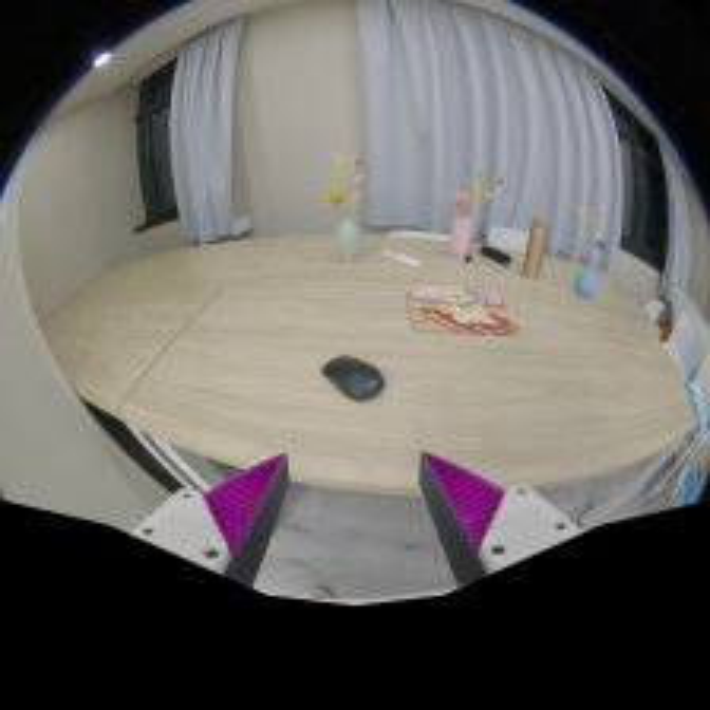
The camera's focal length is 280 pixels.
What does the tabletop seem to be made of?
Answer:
light wood
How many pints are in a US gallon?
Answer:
8 pints
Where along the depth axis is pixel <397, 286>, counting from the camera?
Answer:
Approximately 0.698 metres.
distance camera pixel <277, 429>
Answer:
Estimated at 0.375 metres.
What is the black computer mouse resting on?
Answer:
the table
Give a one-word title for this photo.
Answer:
Tabletop
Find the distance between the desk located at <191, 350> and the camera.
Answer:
0.520 metres, roughly.
